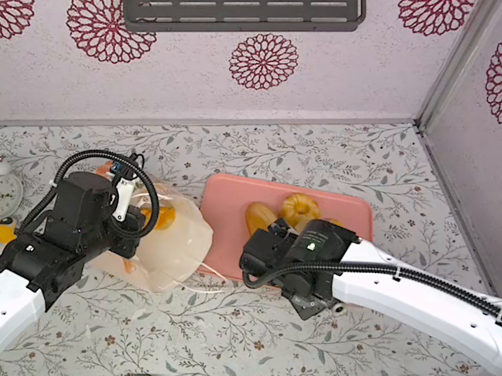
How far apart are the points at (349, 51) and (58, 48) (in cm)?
69.9
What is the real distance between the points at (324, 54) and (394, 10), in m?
0.177
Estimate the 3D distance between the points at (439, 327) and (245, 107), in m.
0.862
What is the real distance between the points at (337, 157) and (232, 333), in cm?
53.4
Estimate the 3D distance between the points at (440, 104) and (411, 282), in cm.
88.4
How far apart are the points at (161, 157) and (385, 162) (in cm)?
56.0
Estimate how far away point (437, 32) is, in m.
1.088
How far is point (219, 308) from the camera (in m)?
0.919
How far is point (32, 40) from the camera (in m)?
1.093
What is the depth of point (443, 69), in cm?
114.5
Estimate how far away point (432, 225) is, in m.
1.038
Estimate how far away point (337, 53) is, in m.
1.138
